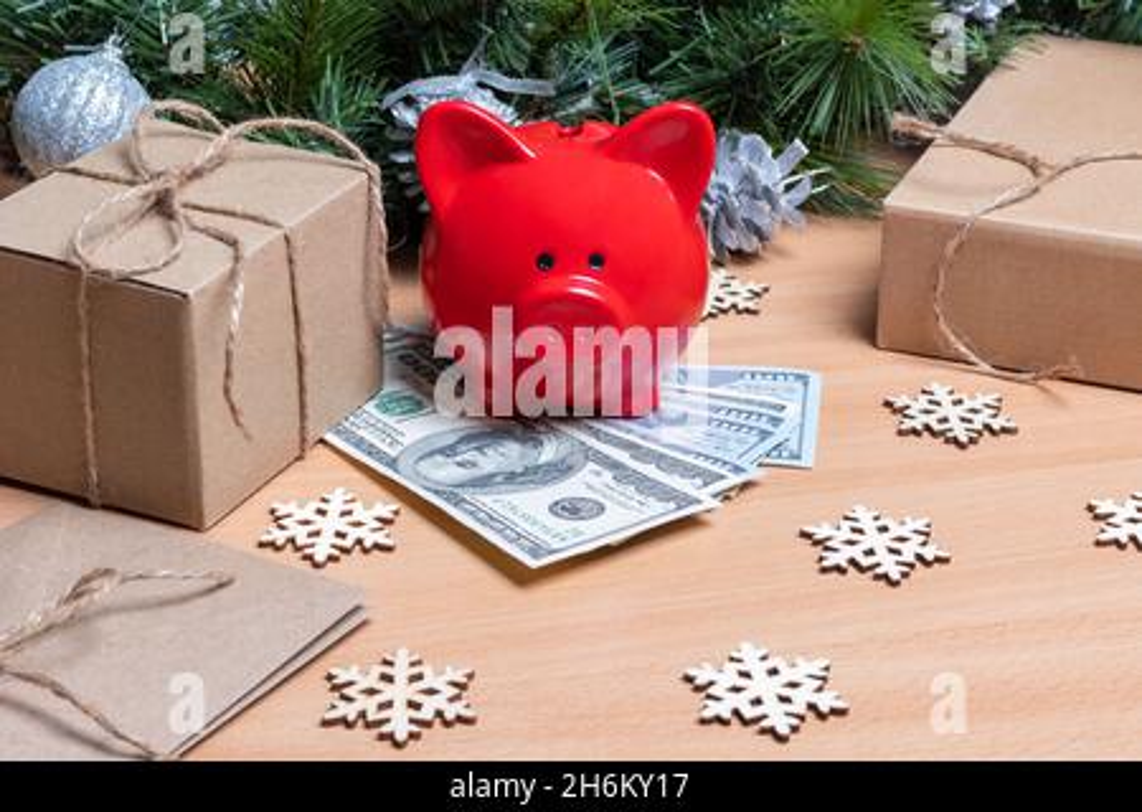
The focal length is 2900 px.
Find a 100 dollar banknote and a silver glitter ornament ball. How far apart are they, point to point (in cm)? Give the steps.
100 dollar banknote: pixel (508, 473), depth ≈ 90.2 cm
Silver glitter ornament ball: pixel (74, 107), depth ≈ 97.6 cm
Gap across the image ≈ 19.1 cm
Depth gap = 97.6 - 90.2 = 7.4 cm
Total distance = sqrt(gap across the image^2 + depth gap^2) = sqrt(19.1^2 + 7.4^2) = 20.5 cm
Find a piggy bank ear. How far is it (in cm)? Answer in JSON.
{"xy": [460, 148], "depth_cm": 90.4}
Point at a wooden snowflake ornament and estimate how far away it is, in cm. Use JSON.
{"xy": [765, 691], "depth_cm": 80.8}
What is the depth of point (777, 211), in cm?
103.1
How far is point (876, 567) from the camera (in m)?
0.86
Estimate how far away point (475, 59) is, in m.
1.00
